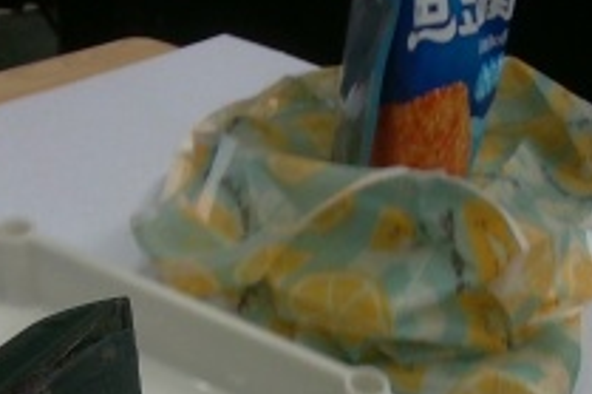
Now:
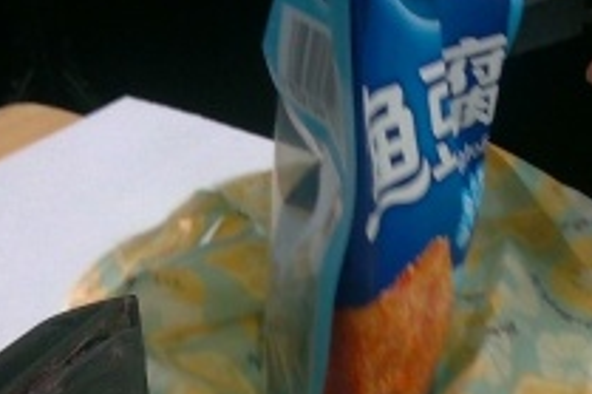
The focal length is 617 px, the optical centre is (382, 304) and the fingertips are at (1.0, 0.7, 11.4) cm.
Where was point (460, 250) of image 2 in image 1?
[477, 104]
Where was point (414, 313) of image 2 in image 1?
[438, 130]
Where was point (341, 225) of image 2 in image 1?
[386, 34]
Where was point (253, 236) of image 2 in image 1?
[325, 109]
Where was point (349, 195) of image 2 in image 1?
[394, 13]
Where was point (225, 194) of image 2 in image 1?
[305, 81]
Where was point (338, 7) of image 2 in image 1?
out of view
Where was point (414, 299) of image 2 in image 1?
[439, 118]
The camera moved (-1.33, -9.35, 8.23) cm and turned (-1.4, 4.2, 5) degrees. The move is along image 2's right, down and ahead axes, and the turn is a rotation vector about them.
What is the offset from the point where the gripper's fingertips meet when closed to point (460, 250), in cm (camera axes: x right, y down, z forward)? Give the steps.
Same point in image 1: (477, 104)
Lens distortion: small
With the camera's turn undone = (477, 104) rotated by (1.4, -4.2, -5) degrees = (413, 83)
Parallax in y = 83 − 250 = -167 px
Pixels from centre = 83 − 304 = -221 px
Depth = (focal length × move down − pixels from centre × move ahead) ÷ parallax = (617 × (-9.35) − (-221) × 8.23) ÷ (-167) = (-5768.95 − (-1818.83)) ÷ (-167) = -3950.12 ÷ (-167) = 23.7 cm
Right of the camera = (x − centre x) × depth ÷ focal length = (460 − 382) × 23.7 ÷ 617 = 3.0 cm
Down from the camera = (y − centre y) × depth ÷ focal length = (250 − 304) × 23.7 ÷ 617 = -2.1 cm
Offset = (right, down, depth) − fingertips = (3.0, -2.1, 23.7) − (1.0, 0.7, 11.4) = (2.0, -2.8, 12.3) cm
If I closed now, would that point be between the fingertips? no
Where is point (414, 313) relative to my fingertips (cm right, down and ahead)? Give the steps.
Same point in image 1: (438, 130)
Lens distortion: small
With the camera's turn undone = (438, 130) rotated by (1.4, -4.2, -5) degrees = (377, 112)
Parallax in y = 112 − 313 = -201 px
Pixels from centre = 112 − 304 = -192 px
Depth = (focal length × move down − pixels from centre × move ahead) ÷ parallax = (617 × (-9.35) − (-192) × 8.23) ÷ (-201) = (-5768.95 − (-1580.16)) ÷ (-201) = -4188.79 ÷ (-201) = 20.8 cm
Right of the camera = (x − centre x) × depth ÷ focal length = (414 − 382) × 20.8 ÷ 617 = 1.1 cm
Down from the camera = (y − centre y) × depth ÷ focal length = (313 − 304) × 20.8 ÷ 617 = 0.3 cm
Offset = (right, down, depth) − fingertips = (1.1, 0.3, 20.8) − (1.0, 0.7, 11.4) = (0.1, -0.4, 9.4) cm
If I closed now, would that point be between the fingertips? no
